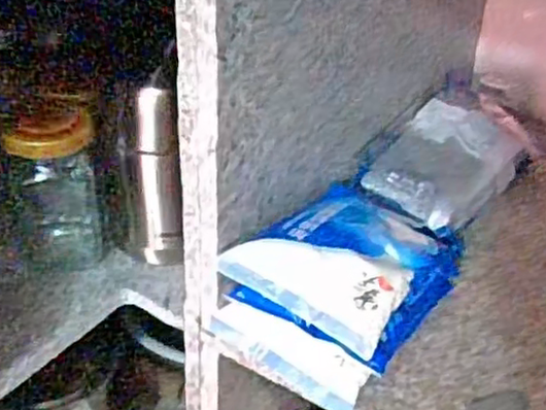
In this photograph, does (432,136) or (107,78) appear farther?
(432,136)

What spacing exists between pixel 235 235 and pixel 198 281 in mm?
48

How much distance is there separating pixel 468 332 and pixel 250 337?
7.00 inches

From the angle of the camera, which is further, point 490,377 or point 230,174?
point 490,377

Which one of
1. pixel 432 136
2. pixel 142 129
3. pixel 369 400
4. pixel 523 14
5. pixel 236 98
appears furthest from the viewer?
pixel 523 14

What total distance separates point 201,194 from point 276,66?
0.10 m

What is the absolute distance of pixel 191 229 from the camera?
0.49 m

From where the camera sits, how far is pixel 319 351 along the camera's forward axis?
484mm

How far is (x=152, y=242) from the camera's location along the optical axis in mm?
590

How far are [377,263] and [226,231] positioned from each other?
0.11 metres

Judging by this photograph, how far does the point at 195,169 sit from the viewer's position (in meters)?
0.46

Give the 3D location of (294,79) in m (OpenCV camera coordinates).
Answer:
(0.015, -0.088, 0.495)

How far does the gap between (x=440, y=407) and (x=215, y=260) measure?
0.19 meters

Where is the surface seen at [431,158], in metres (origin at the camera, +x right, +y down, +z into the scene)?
(0.145, -0.043, 0.641)

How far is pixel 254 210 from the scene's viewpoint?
513 mm

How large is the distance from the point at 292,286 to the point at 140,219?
0.559ft

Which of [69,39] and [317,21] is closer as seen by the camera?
[317,21]

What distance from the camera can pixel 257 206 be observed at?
51.5 centimetres

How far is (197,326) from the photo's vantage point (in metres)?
0.53

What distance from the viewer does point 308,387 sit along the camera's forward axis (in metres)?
0.48

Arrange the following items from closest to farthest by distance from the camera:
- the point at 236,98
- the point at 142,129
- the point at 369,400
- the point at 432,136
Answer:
1. the point at 236,98
2. the point at 369,400
3. the point at 142,129
4. the point at 432,136

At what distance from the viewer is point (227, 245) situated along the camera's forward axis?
48.9 centimetres

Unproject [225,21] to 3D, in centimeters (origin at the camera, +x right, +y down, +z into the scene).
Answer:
(-2.7, -10.4, 40.1)
